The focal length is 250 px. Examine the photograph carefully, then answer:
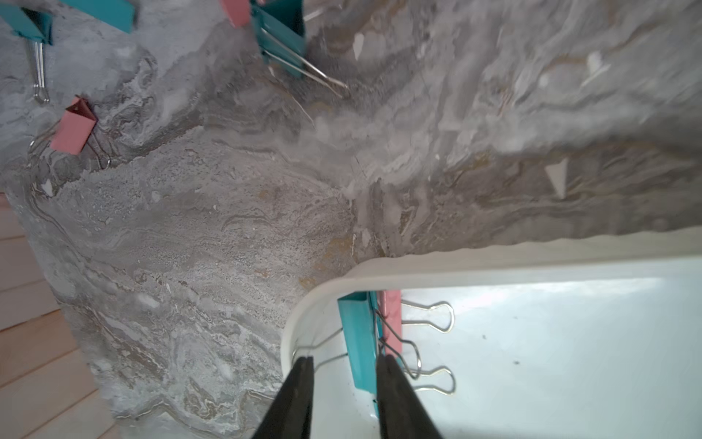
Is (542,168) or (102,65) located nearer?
(542,168)

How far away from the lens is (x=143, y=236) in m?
0.245

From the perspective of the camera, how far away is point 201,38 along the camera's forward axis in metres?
0.178

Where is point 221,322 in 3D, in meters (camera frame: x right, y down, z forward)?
(-0.117, 0.086, 0.233)

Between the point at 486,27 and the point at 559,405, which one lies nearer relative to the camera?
the point at 486,27

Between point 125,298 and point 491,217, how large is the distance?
0.368m

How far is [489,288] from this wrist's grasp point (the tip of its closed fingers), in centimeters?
10.2

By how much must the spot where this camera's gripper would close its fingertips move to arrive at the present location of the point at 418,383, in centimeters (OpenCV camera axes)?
(5.2, 5.5, 7.9)

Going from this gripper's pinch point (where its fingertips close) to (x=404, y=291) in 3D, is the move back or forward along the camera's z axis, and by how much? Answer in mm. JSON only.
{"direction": "forward", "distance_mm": 70}

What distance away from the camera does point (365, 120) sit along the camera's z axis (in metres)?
0.153

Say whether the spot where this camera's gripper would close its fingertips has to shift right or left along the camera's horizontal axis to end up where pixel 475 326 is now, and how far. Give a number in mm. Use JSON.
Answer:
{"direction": "right", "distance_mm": 82}

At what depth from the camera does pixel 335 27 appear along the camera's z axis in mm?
148

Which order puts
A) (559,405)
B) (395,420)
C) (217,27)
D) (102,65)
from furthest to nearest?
1. (102,65)
2. (217,27)
3. (559,405)
4. (395,420)

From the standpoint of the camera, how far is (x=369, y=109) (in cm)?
15.1

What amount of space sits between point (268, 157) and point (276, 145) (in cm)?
1.1

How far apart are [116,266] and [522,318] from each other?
1.244 feet

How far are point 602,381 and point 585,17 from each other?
177mm

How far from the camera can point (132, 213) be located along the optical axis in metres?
0.244

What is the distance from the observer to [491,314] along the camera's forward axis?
0.490 feet

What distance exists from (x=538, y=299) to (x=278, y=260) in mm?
173

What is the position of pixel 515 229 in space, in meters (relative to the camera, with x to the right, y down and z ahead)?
(0.097, 0.003, 0.139)

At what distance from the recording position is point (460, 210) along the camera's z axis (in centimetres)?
14.6

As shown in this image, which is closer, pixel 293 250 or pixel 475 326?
pixel 475 326

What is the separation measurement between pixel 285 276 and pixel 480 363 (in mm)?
148

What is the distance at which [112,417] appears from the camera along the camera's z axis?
0.347 metres

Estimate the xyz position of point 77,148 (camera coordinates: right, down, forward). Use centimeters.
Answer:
(-26.5, -7.1, 24.4)

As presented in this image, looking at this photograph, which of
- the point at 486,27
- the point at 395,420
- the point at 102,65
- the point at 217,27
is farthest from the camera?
the point at 102,65
